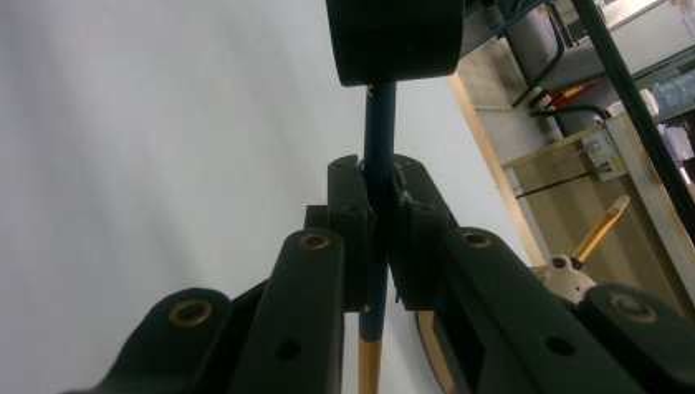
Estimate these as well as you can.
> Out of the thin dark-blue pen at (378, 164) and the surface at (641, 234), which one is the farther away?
surface at (641, 234)
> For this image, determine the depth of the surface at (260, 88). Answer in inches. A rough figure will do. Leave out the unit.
8
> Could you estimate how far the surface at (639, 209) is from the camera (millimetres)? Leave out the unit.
1257
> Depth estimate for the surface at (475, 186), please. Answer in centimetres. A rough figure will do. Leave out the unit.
36
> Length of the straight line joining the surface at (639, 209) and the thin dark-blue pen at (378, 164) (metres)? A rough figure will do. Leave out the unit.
1.55
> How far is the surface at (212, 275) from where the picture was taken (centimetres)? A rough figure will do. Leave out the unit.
15
